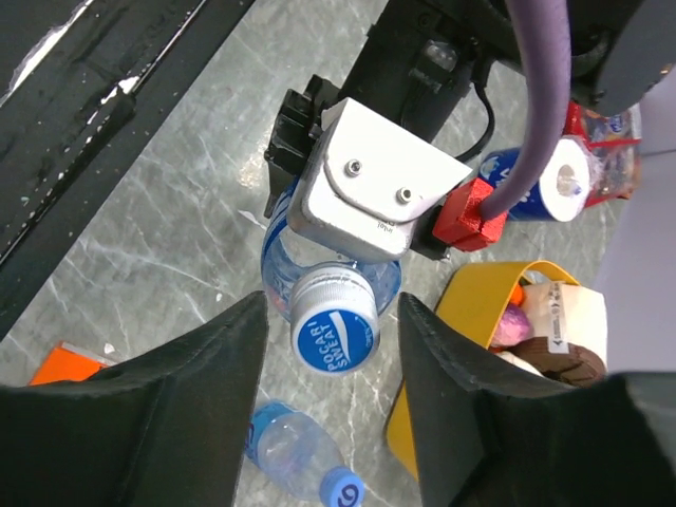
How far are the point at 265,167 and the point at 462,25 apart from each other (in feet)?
0.961

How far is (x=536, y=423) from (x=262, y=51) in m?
0.456

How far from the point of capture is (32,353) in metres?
0.346

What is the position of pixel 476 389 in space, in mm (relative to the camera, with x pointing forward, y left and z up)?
(65, -21, -22)

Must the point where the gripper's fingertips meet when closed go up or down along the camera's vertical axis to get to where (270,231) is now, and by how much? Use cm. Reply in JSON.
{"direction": "up", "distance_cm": 2.7}

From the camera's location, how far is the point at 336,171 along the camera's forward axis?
132 mm

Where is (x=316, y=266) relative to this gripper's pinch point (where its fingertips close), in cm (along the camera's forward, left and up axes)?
(0.4, 0.5, 1.3)

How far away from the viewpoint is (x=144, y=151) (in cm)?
37.8

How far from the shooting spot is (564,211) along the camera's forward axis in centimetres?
52.7

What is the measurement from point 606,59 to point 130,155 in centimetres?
37.8

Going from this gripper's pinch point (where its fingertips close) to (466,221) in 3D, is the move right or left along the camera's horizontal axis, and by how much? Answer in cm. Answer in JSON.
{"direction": "right", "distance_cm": 4.2}

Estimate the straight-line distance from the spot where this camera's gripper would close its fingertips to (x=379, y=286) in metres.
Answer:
0.029

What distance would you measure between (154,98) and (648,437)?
436mm

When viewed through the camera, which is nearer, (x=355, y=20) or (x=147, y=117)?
(x=147, y=117)

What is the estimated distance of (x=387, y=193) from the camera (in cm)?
13.7

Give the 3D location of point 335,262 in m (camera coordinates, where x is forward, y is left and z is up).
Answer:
(0.156, 0.004, -0.004)

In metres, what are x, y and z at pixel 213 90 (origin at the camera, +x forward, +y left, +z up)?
(0.405, 0.129, 0.158)

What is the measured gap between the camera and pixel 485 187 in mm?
131

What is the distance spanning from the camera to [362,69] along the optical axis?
20.4 cm

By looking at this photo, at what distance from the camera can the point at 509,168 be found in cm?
54.1

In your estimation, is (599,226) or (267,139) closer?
(267,139)

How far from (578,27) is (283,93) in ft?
1.156

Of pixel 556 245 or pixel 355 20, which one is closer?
pixel 355 20

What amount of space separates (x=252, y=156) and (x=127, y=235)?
142 millimetres

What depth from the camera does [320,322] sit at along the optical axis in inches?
5.21

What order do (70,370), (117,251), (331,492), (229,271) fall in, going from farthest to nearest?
(229,271) > (117,251) > (70,370) > (331,492)

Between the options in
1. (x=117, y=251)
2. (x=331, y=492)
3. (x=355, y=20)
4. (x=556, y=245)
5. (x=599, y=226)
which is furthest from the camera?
(x=599, y=226)
